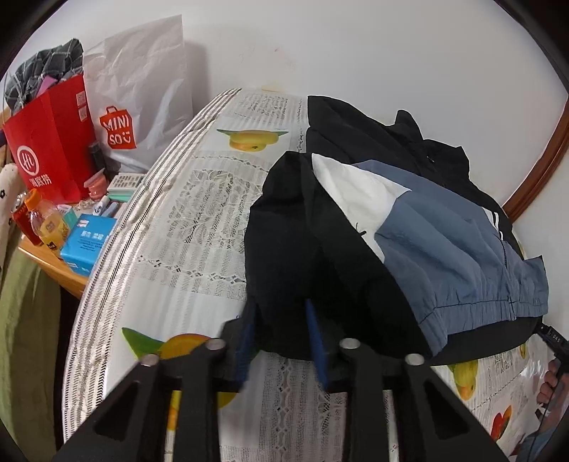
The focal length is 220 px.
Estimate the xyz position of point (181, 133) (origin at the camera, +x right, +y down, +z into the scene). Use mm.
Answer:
(-123, -141, 229)

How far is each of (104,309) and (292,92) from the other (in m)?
0.462

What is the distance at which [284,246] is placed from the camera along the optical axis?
123 millimetres

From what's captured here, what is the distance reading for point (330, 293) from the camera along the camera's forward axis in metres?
0.114

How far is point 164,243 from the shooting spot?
143 millimetres

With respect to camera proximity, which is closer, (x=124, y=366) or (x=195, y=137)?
(x=124, y=366)

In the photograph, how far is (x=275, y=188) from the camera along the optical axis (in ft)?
0.463

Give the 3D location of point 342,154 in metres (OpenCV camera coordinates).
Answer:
(0.070, -0.104, 0.227)

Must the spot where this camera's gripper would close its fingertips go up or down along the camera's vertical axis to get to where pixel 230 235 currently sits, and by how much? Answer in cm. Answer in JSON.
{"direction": "up", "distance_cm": 4.3}

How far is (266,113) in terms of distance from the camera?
28.4 centimetres

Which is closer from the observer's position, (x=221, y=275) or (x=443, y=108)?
(x=221, y=275)

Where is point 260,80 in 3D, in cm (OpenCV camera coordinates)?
(-3.9, -33.1, 34.8)

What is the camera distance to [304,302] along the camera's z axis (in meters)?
0.112

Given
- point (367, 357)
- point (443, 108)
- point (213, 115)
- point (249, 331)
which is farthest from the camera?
point (443, 108)

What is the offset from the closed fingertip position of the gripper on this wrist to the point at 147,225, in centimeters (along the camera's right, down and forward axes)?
(-10.3, -5.0, 1.8)

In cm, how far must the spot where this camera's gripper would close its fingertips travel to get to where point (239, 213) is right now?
7.9

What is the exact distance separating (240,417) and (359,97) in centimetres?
51.6

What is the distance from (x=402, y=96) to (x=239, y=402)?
54.5 cm

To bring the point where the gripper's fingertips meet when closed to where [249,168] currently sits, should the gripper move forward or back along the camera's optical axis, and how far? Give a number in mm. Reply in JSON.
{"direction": "forward", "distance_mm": 72}

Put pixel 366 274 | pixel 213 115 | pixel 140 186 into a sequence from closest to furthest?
pixel 366 274
pixel 140 186
pixel 213 115

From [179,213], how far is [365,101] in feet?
1.404

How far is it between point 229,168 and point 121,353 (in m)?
0.179

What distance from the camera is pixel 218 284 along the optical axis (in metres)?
0.136

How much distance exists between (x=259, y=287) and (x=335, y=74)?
1.415ft

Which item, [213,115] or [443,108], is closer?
[213,115]

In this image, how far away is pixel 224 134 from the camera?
0.232 meters

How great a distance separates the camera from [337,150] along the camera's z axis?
228 mm
